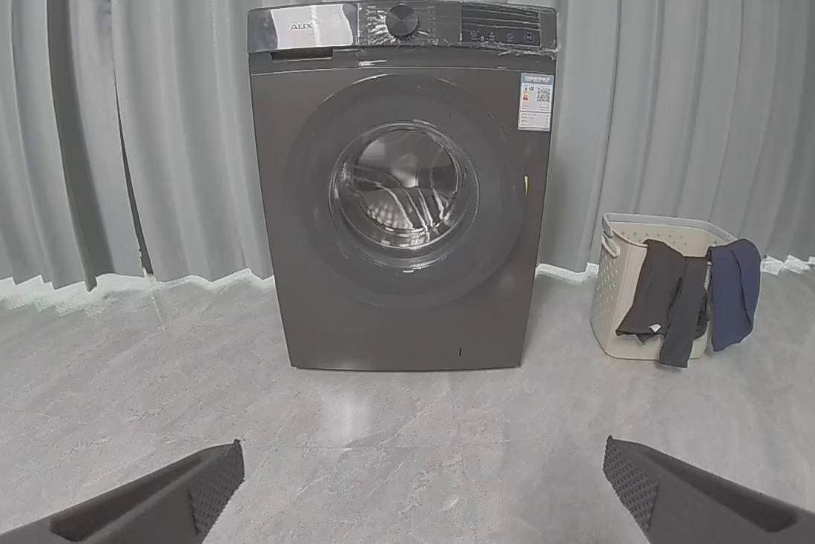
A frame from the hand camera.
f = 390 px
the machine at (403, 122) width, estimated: 577 millimetres
